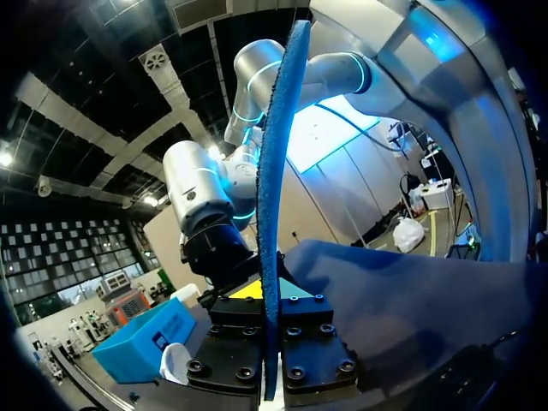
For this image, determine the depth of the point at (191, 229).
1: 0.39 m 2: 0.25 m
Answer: 2
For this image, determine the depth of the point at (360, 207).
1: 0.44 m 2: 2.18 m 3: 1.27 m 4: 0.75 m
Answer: 2
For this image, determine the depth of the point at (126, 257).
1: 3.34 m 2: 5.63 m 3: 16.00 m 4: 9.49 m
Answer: 2
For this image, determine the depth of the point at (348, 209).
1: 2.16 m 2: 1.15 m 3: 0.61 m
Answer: 1
